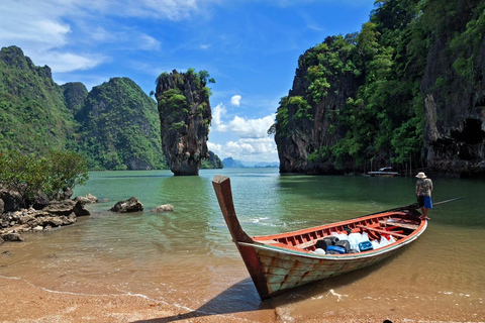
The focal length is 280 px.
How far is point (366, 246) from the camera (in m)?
6.19
